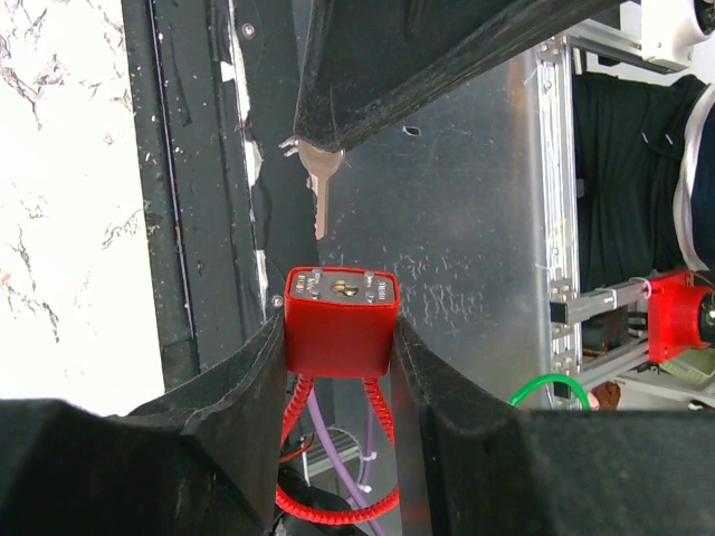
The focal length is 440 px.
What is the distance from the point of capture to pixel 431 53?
0.084 metres

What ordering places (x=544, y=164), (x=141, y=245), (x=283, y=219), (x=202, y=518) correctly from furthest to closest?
1. (x=544, y=164)
2. (x=283, y=219)
3. (x=141, y=245)
4. (x=202, y=518)

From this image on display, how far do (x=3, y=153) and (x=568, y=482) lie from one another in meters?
0.378

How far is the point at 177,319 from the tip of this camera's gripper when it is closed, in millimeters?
259

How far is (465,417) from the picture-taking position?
2.74 inches

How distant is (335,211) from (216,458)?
381mm

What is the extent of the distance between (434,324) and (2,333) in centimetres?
40.0

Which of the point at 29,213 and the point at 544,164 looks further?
the point at 544,164

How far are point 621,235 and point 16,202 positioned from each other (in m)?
0.942

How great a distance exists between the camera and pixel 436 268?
51.9 cm

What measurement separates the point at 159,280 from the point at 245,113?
0.162 metres

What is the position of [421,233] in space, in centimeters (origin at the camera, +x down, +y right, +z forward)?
(-4.5, 7.0, 50.3)

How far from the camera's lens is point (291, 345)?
0.128 m

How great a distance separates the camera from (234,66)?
37.7 centimetres

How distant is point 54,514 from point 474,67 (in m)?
0.095

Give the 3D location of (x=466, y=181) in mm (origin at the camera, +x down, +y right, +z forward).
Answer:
(-114, 132, 544)

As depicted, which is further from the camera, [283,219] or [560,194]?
[560,194]

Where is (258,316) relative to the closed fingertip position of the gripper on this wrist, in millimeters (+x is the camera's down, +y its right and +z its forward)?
(20, -86, 248)

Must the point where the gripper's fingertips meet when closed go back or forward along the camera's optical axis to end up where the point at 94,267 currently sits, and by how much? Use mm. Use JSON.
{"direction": "forward", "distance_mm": 175}

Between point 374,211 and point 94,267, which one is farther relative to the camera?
point 374,211

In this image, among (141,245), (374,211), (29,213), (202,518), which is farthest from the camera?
(374,211)

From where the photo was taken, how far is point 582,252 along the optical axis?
0.895m

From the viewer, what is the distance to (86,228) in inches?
12.61

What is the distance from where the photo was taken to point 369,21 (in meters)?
0.088

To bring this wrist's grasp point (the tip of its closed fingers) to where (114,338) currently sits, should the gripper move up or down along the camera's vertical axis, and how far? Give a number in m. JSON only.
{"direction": "down", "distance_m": 0.032}

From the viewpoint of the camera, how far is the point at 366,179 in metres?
0.458

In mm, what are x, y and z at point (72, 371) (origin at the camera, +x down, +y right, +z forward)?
(72, -212, 318)
